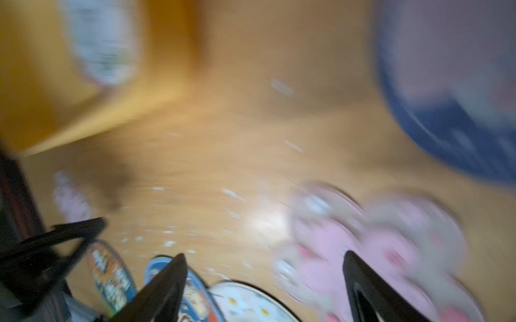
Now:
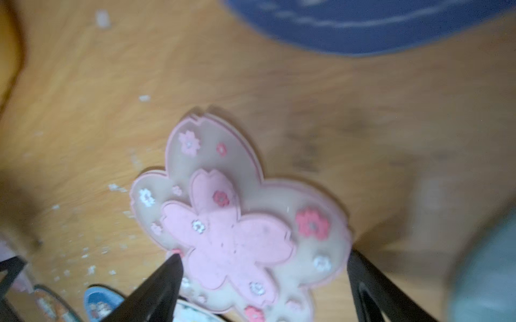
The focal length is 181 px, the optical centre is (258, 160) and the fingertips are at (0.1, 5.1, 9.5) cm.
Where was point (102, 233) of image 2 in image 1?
[197, 221]
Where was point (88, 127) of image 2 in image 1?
[227, 146]
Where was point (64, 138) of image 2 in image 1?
[198, 145]
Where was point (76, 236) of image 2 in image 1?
[167, 215]
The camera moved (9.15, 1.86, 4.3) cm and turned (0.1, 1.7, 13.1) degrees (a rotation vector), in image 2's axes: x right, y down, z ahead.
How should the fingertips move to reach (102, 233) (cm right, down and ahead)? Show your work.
Match in image 1: (197, 221)
Lens distortion: small
Without the rotation = (197, 221) rotated by (-0.1, -1.7, -13.1) degrees = (207, 235)
Disparity in x = 207 - 102 = 105 px
Pixels from centre = 207 - 258 = -51 px
Depth = (focal length * move right - pixels from centre * move ahead) / disparity = (181 * 9.15 - (-51) * 4.3) / 105 = (1656.15 - (-219.3)) / 105 = 1875.45 / 105 = 17.9 cm
Right of the camera: about -15.5 cm
Down from the camera: about 6.8 cm
From the fingertips = (right, down, depth) - fingertips = (-15.5, 6.8, 17.9) - (0.1, 5.1, 9.5) = (-15.6, 1.7, 8.4) cm
Between the fingers? no
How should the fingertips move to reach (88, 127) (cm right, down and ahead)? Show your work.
Match in image 1: (227, 146)
Lens distortion: small
Without the rotation = (227, 146) rotated by (-0.1, -1.7, -13.1) degrees = (219, 154)
Disparity in x = 219 - 88 = 131 px
Pixels from centre = 219 - 258 = -39 px
Depth = (focal length * move right - pixels from centre * move ahead) / disparity = (181 * 9.15 - (-39) * 4.3) / 131 = (1656.15 - (-167.7)) / 131 = 1823.85 / 131 = 13.9 cm
Right of the camera: about -13.1 cm
Down from the camera: about -2.4 cm
From the fingertips = (right, down, depth) - fingertips = (-13.1, -2.4, 13.9) - (0.1, 5.1, 9.5) = (-13.2, -7.5, 4.4) cm
Between the fingers? no
